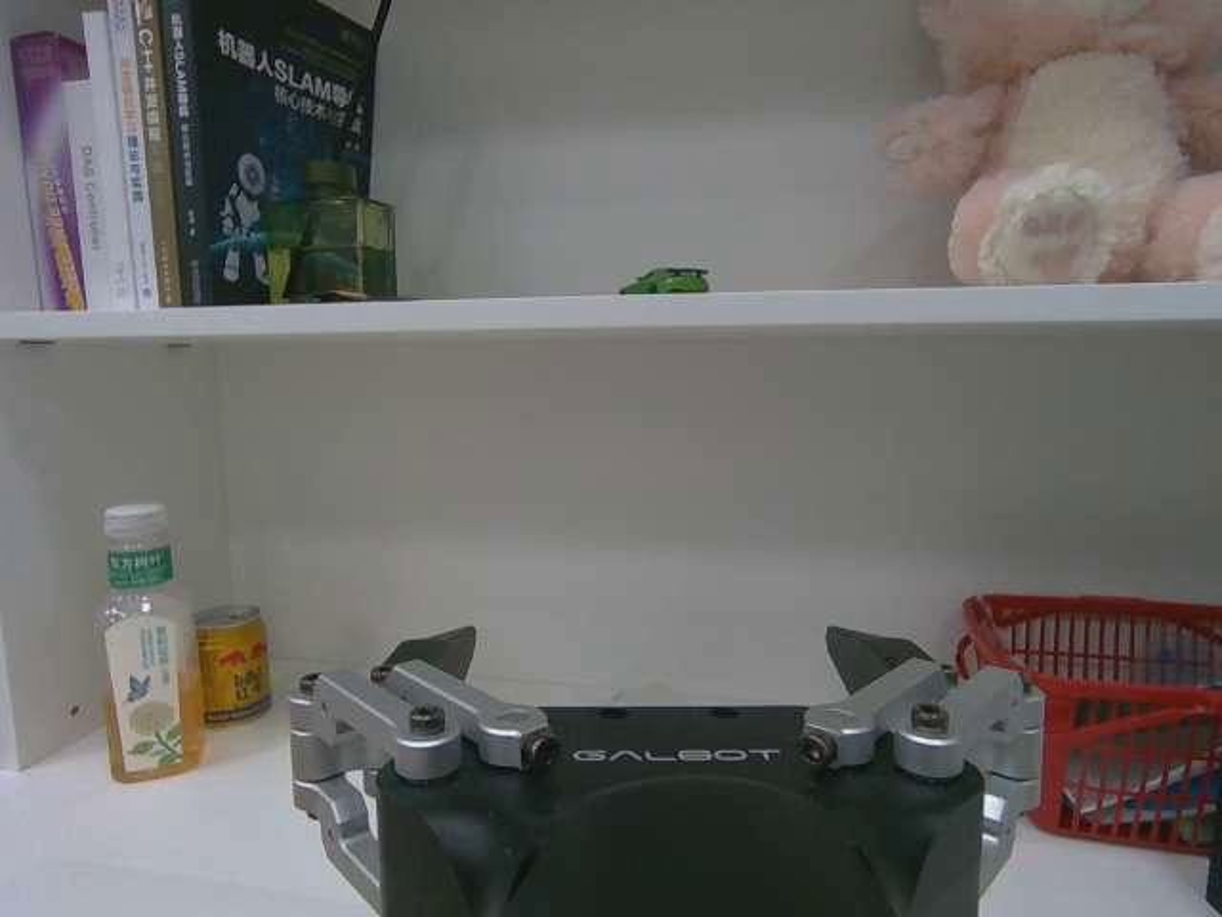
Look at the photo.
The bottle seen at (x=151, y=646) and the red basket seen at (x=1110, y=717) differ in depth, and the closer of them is the red basket.
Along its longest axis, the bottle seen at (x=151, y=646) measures 20.6cm.
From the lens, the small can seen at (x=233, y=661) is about 63.1cm away.
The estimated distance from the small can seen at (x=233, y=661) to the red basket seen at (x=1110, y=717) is 64.7cm.
